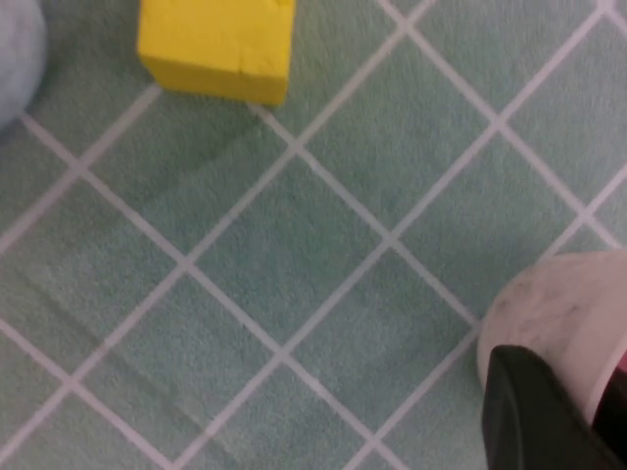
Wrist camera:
[request] What distance is the spot at <331, 334> from the camera at, in inches?
[reply] Roughly 7 inches.
[request] How far does the spot at <452, 424> lie from the point of view of this shot, in inches?
[reply] Roughly 8 inches.
[request] For the log: distance between the spot at <150, 82> and the spot at <486, 71>, in inches?
[reply] Roughly 4 inches.
[request] What depth does the camera see the spot at <351, 339> at, in inches?
[reply] Roughly 7 inches.
[request] Can you tell how far the spot at <486, 71> is from the camera, in inches?
[reply] Roughly 8 inches.
